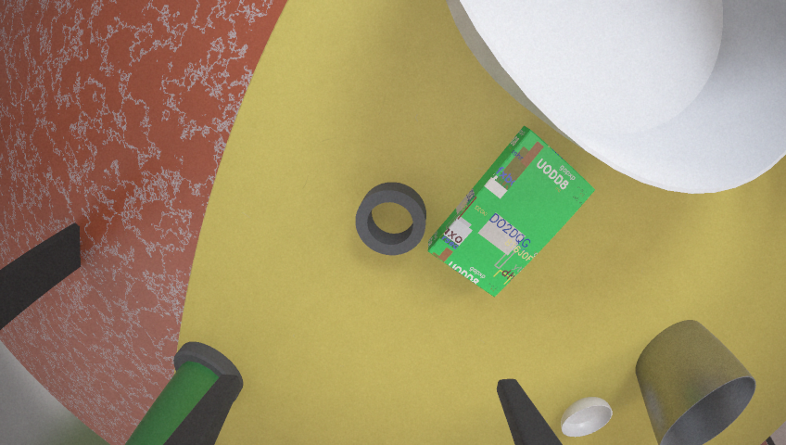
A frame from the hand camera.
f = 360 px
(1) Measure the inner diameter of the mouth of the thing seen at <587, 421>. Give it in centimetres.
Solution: 5.8 centimetres.
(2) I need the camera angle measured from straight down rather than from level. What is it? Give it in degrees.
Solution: 24°.
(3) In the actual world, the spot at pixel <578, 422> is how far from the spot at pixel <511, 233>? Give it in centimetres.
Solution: 28.1 centimetres.
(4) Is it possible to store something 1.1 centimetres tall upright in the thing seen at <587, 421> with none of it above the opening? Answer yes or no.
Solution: Yes.
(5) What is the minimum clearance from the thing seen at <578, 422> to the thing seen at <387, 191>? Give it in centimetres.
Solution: 26.0 centimetres.
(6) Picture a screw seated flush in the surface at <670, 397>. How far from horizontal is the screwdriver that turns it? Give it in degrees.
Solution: 4°.
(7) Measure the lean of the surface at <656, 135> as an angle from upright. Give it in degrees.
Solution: 5°.
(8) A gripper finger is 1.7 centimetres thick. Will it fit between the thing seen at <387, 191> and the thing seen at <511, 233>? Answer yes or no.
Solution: No.
